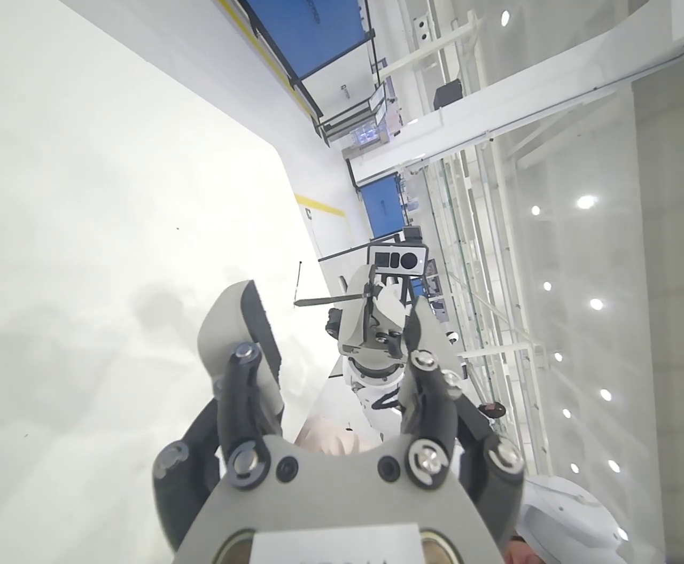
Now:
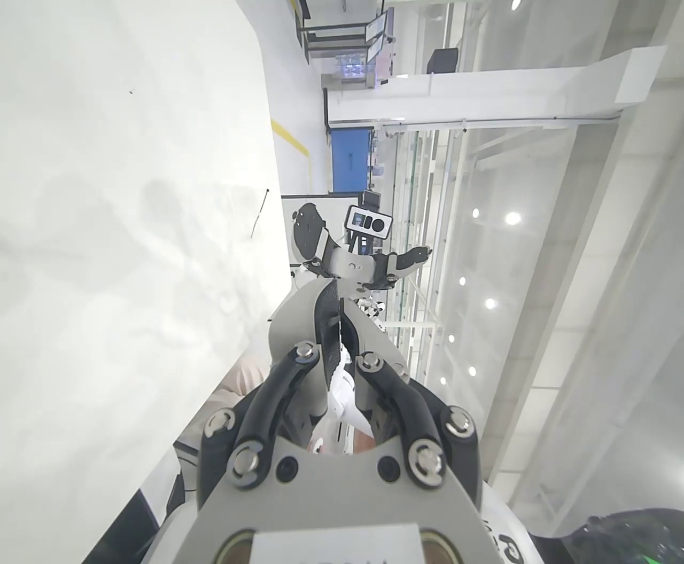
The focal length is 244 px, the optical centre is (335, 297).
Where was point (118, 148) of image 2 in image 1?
[163, 274]
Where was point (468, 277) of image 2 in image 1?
[554, 280]
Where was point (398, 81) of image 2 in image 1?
[410, 127]
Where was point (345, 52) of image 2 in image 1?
[357, 125]
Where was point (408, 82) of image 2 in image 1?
[419, 124]
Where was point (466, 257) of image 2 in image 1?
[544, 260]
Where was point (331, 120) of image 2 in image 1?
[358, 181]
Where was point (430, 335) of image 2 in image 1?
[528, 357]
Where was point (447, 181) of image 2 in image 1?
[489, 190]
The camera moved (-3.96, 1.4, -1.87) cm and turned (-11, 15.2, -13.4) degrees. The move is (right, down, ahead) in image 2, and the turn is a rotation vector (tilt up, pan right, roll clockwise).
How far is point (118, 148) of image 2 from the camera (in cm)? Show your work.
Same point in image 1: (163, 274)
Lens distortion: too large to triangulate
Depth ≈ 21.7 cm
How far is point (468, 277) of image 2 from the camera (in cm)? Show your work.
Same point in image 1: (554, 280)
Lens distortion: small
Without the rotation = (554, 280) rotated by (11, -15.2, 13.4) degrees = (463, 276)
Shift in x = 463 - 468 = -5 px, too small to triangulate
Depth ≈ 402.3 cm
